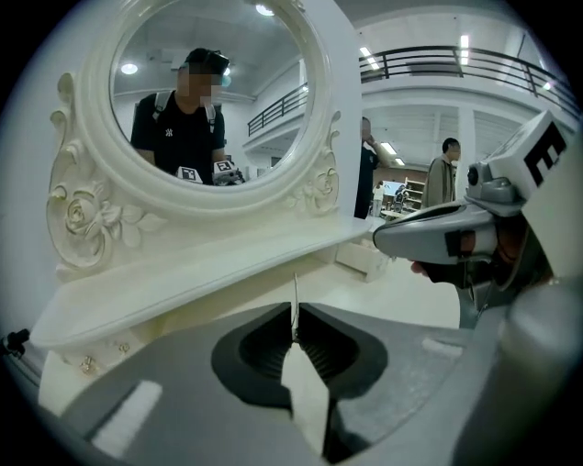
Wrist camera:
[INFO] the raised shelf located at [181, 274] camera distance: 14.4 centimetres
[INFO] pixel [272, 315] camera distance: 8.3 centimetres
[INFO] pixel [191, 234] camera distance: 20.7 centimetres
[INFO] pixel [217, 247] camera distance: 22.5 centimetres
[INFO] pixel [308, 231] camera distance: 31.0 centimetres
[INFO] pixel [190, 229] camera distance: 20.3 centimetres
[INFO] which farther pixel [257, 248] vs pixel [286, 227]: Pixel [286, 227]
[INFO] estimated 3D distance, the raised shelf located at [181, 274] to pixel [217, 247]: 8.6 centimetres
